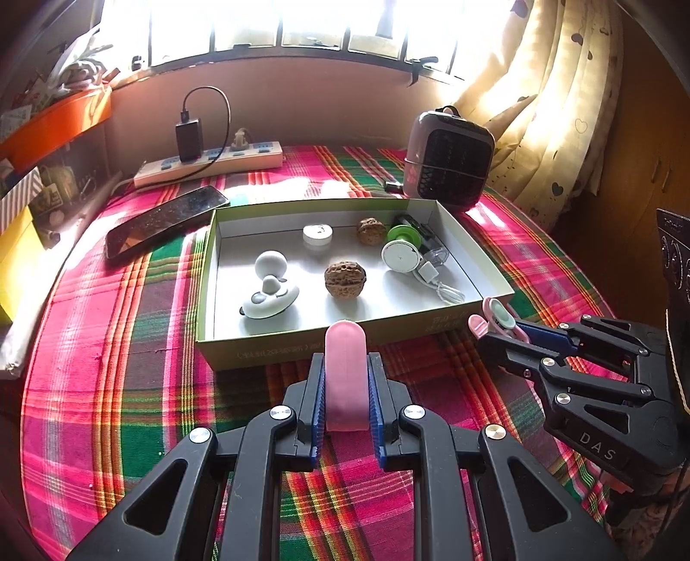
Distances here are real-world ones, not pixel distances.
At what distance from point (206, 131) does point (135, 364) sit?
19.42 inches

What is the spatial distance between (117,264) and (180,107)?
1.286 feet

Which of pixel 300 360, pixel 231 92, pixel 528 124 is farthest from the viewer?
pixel 528 124

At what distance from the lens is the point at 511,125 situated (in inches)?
18.39

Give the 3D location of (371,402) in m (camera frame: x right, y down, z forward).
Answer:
(0.010, 0.040, 0.092)

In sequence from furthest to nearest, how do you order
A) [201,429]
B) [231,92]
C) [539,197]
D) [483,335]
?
1. [539,197]
2. [231,92]
3. [483,335]
4. [201,429]

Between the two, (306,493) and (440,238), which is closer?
(306,493)

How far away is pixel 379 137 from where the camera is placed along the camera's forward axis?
0.547 m

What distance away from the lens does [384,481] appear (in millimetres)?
124

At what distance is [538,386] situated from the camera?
0.335 ft

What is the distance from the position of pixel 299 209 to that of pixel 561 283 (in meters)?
0.355

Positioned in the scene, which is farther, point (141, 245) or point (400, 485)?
point (141, 245)

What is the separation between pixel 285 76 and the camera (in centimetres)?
39.5

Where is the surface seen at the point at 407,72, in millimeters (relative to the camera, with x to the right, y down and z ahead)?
(142, -503, 438)

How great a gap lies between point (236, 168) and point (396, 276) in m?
0.306

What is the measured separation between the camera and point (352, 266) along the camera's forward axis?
195mm

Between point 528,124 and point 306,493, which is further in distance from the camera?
point 528,124

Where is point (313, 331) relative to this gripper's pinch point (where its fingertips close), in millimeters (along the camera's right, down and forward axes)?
(-17, -13, 17)

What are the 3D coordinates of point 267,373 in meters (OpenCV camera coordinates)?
(-0.050, 0.052, 0.162)

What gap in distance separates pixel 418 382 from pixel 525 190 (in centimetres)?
78.4

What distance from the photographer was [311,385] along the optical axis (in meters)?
0.093

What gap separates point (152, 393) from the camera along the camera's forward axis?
136mm

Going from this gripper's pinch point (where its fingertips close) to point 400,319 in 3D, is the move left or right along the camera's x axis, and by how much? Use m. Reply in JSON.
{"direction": "right", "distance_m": 0.035}

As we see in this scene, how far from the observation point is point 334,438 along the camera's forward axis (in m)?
0.140

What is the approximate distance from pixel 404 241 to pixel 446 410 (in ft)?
0.449

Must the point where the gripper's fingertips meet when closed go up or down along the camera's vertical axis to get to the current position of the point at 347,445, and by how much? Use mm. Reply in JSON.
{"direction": "down", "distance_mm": 55}

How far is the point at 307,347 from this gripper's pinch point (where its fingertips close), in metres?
0.036
